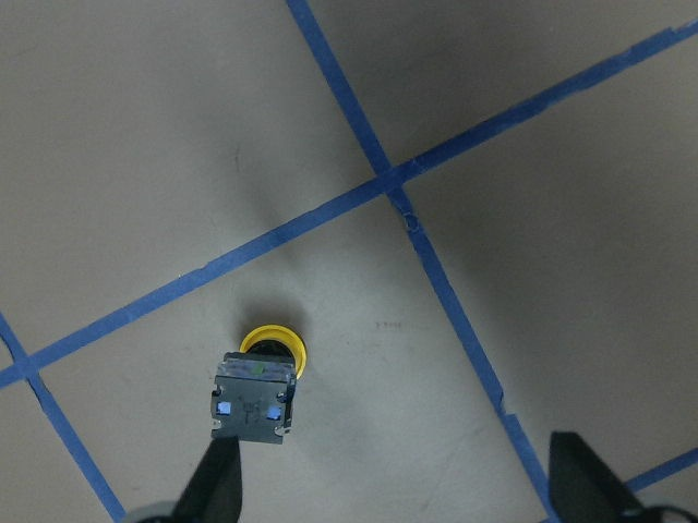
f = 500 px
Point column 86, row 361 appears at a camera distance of 25.9 cm.
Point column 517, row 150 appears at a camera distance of 24.5 cm.
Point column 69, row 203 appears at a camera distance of 24.8 cm.
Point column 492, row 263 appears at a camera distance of 25.3 cm.
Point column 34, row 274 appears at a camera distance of 25.2 cm.
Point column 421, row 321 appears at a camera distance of 26.0 cm.
